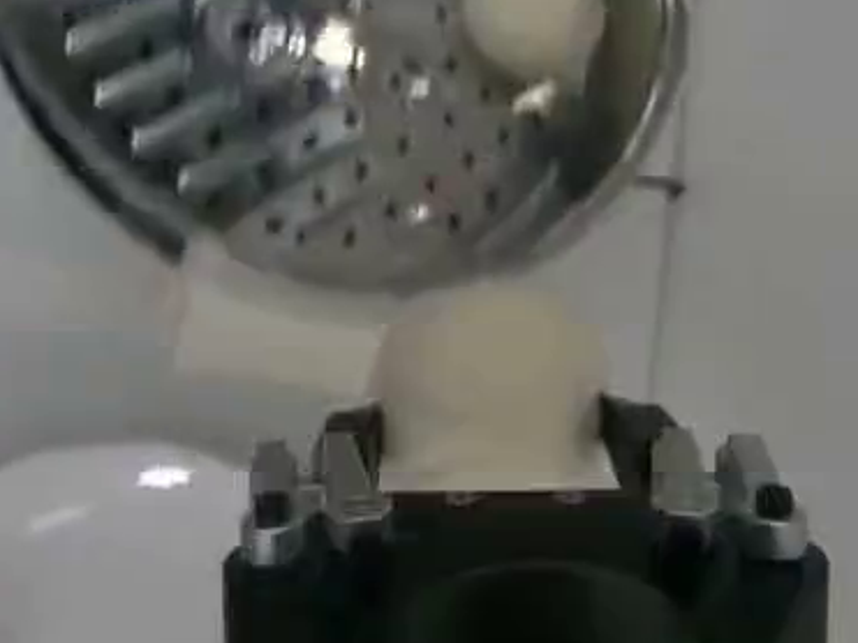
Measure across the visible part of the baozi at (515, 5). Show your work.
True size ≈ 6.9 cm
Opposite edges: (461, 3), (604, 10)
Apparent size = sqrt((604 - 461)^2 + (10 - 3)^2) = 143 px
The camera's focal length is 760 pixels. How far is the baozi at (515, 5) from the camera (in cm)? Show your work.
Depth = focal length * true size / apparent size = 760 * 6.9 / 143 = 36.7 cm
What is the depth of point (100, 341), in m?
0.426
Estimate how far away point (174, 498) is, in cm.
41.6
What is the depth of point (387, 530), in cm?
12.3
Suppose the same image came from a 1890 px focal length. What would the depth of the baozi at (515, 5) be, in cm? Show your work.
Depth = focal length * true size / apparent size = 1890 * 6.9 / 143 = 91.2 cm
